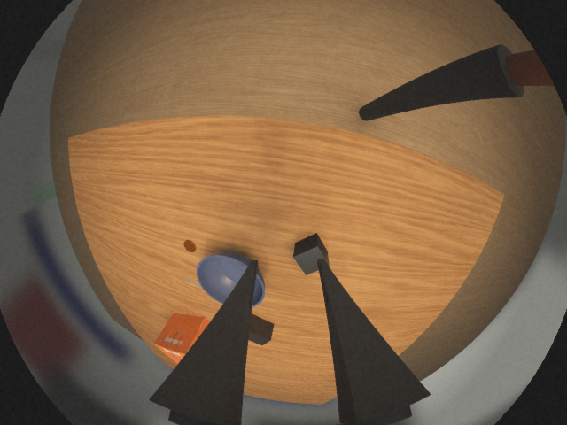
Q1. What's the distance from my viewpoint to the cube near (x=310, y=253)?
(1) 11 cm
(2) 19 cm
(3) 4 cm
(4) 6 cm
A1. 2

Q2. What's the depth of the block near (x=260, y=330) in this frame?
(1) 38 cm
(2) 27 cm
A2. 2

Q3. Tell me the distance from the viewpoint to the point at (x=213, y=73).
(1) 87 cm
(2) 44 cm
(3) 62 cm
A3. 1

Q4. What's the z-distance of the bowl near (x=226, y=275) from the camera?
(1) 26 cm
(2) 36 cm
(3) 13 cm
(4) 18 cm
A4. 1

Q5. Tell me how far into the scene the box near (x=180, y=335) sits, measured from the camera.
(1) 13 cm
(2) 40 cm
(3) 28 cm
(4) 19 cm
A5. 3

